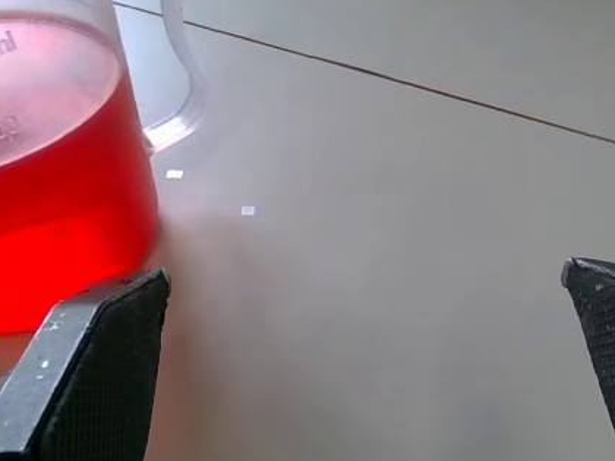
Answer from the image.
Q: How far into the scene is the spot at pixel (504, 116), counting from the camera in centimeters? Round it. Tell me briefly.
A: The depth is 25 cm.
Q: Is the spot at pixel (65, 394) farther from the camera than the spot at pixel (185, 217), or is it the other way around? Tell me briefly.
A: The spot at pixel (185, 217), I'd say.
Q: 20 cm: is the spot at pixel (21, 250) farther than that from the camera? (Y/N)
A: N
Q: Work out how far the spot at pixel (375, 84) is from the camera's viewpoint. Measure in centimeters. Round it. Tell me briefly.
A: Maybe 27 cm.
